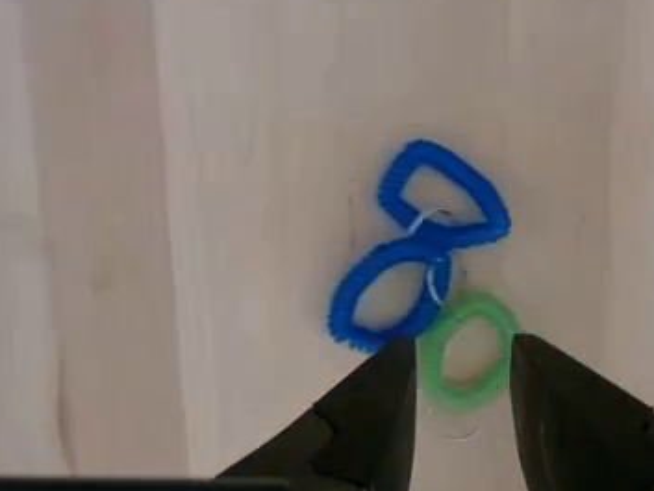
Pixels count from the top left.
1. Has the spot at pixel (43, 299) got more than 590 millimeters of space between it and the camera? Return a boolean.
false
2. Based on this photo, what's the distance between the spot at pixel (317, 191) and the spot at pixel (43, 299) in millimeters?
122
3. Determine whether the spot at pixel (317, 191) is located at a distance greater than 500 millimeters from the camera. Return a boolean.
false
4. Find the depth of the spot at pixel (512, 60). (Unit: millimeters)
247
